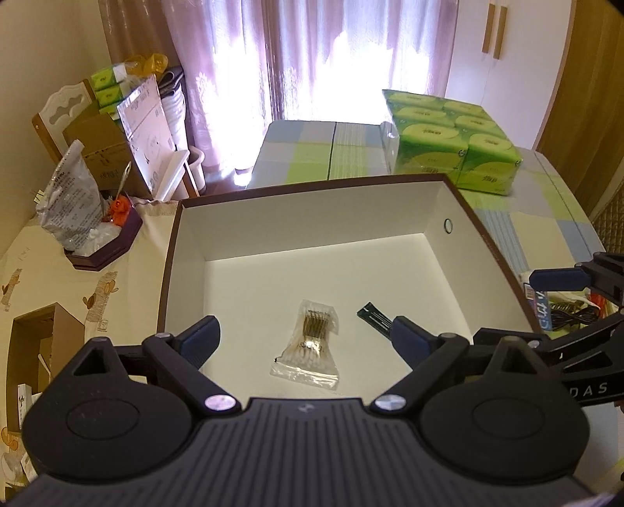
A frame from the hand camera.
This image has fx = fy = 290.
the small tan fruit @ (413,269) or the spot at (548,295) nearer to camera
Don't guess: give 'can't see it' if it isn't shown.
can't see it
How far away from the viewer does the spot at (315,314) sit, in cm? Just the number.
32.0
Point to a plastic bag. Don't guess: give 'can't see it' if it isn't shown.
(70,203)
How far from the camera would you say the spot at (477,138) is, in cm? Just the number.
45.6
